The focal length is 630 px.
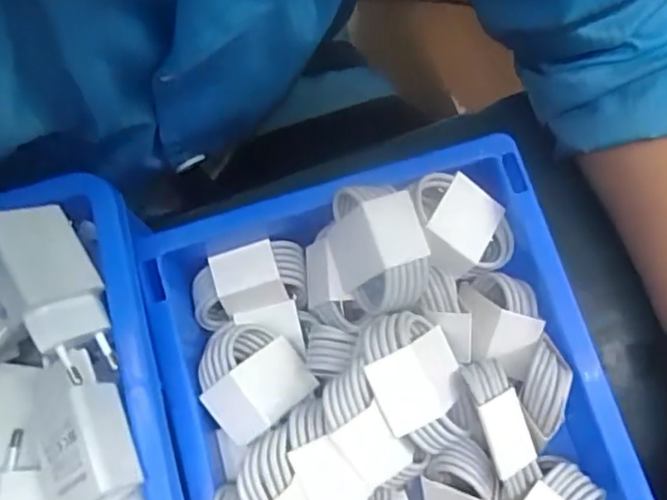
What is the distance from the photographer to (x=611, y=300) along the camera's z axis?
381mm

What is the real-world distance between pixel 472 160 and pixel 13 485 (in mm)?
263

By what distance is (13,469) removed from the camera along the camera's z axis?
287 mm

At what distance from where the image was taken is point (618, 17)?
1.063 feet

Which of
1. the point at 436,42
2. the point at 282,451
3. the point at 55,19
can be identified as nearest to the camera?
the point at 55,19

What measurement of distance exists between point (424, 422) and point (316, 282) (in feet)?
0.331

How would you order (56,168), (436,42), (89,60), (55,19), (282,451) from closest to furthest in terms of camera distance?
(55,19) → (89,60) → (282,451) → (56,168) → (436,42)

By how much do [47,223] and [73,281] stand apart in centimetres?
3.0

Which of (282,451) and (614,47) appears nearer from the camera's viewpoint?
(282,451)

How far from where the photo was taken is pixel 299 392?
32.6 centimetres

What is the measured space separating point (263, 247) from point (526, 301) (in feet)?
0.478

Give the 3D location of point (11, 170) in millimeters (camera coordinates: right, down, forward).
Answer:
(-156, -38, 316)

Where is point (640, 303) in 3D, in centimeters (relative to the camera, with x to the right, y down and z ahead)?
(18.7, 3.3, 36.9)

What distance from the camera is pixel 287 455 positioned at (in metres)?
0.287

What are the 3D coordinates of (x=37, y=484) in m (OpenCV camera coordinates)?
(-0.126, 0.100, 0.277)

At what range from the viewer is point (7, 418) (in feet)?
0.975

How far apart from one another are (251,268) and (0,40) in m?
0.164

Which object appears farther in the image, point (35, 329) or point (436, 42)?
point (436, 42)

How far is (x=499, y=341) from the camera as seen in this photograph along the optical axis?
0.324m

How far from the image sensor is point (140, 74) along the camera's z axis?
279 mm

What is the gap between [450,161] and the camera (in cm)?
33.1

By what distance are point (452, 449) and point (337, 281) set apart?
102mm

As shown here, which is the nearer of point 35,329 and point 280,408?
point 35,329
